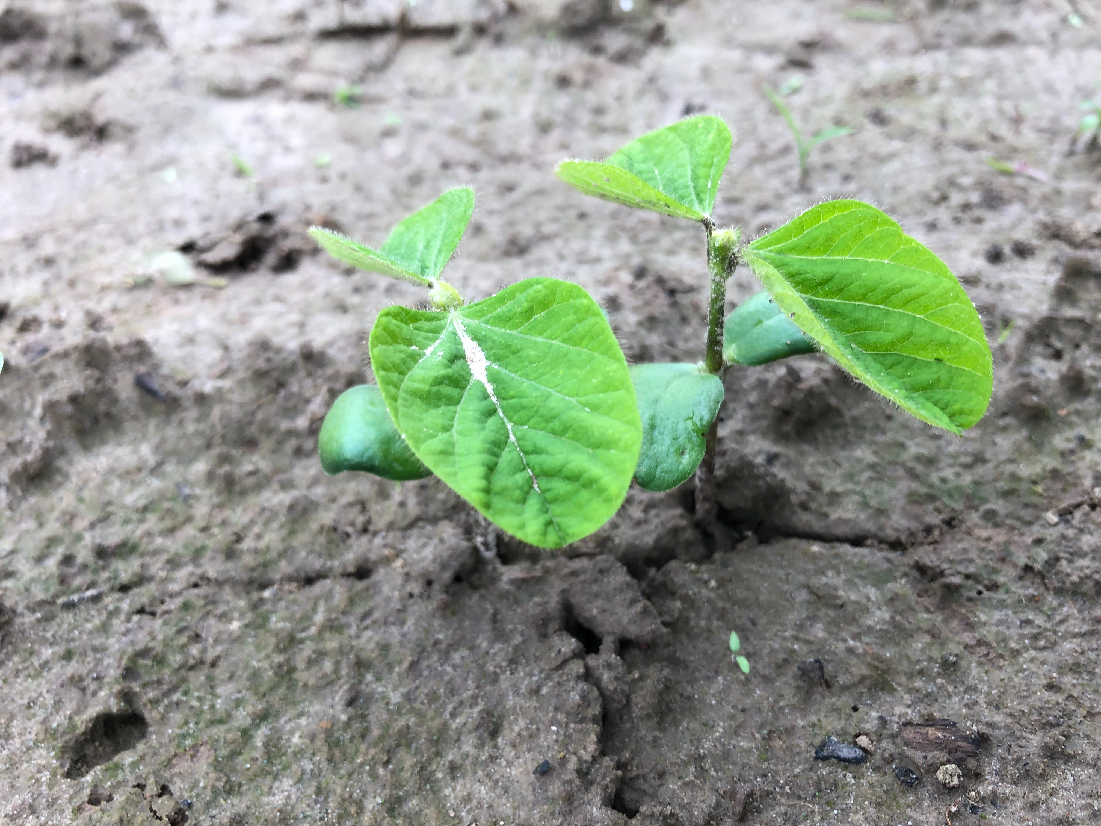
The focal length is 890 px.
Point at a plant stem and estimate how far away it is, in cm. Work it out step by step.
Position in the image: (713, 360)
Endpoints: (705, 530), (722, 230)
Size in pixels = sqrt((722 - 705)**2 + (530 - 230)**2) = 300 px
Actual size ~ 3.5 cm
Distance from the camera = focal length * actual size / size in pixels = 890 * 3.5 / 300 = 10.4 cm
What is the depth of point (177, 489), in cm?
13.7
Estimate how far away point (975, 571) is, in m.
0.120
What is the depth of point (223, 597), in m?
0.124
